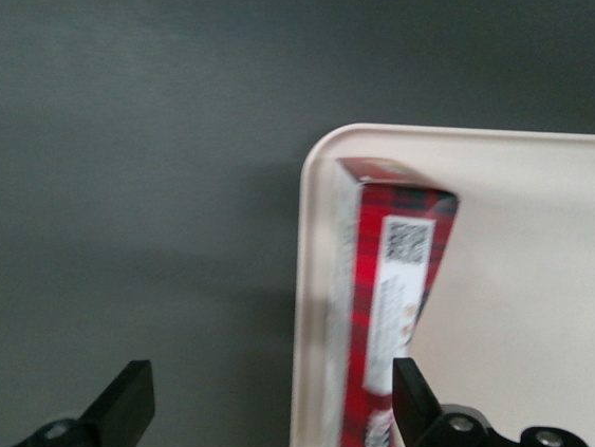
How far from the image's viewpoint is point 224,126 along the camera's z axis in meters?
0.258

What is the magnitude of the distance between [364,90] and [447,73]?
0.052 meters

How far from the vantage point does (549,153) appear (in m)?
0.259

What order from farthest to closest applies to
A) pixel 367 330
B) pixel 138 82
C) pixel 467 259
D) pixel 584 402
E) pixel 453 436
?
pixel 584 402, pixel 467 259, pixel 138 82, pixel 367 330, pixel 453 436

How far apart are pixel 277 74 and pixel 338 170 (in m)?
0.070

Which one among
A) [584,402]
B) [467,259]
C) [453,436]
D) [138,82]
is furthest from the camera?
[584,402]

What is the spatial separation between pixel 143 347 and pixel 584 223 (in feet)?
1.037

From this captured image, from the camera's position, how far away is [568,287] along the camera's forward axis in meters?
0.279

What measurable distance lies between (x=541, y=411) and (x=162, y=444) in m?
0.290

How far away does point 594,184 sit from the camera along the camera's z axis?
0.263 m

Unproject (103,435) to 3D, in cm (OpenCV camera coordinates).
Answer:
(-5.4, 5.9, 11.2)

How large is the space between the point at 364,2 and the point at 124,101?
157 millimetres

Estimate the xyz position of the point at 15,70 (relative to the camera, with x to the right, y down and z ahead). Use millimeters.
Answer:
(-171, -93, 250)

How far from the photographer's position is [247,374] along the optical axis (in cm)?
29.9

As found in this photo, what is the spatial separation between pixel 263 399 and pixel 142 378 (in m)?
0.186

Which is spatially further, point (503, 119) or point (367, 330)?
point (503, 119)

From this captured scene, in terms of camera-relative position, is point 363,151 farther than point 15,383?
No

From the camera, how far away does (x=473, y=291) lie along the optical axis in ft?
0.920

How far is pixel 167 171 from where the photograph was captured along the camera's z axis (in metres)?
0.264

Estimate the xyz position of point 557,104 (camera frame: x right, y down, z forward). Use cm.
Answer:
(16.1, -7.4, 25.3)

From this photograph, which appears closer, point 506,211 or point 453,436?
point 453,436

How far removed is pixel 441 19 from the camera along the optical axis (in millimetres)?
243

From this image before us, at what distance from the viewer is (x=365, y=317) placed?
0.543 feet
